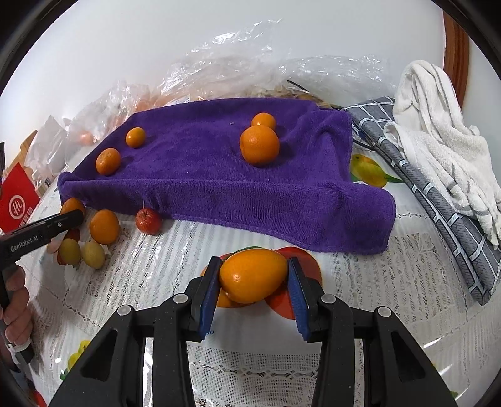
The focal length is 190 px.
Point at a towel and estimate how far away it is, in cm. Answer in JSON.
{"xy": [190, 171], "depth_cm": 19.6}
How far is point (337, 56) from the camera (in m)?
0.194
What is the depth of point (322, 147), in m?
0.168
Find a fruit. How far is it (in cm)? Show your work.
Pixel: (260, 143)
Edges: (240, 145), (279, 145)
Size in pixels = 279 - 240 = 39 px
True size: about 3.8 cm
Distance from the camera = focal length * true size / size in pixels = 190 * 3.8 / 39 = 18.5 cm
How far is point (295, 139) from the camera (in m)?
0.197
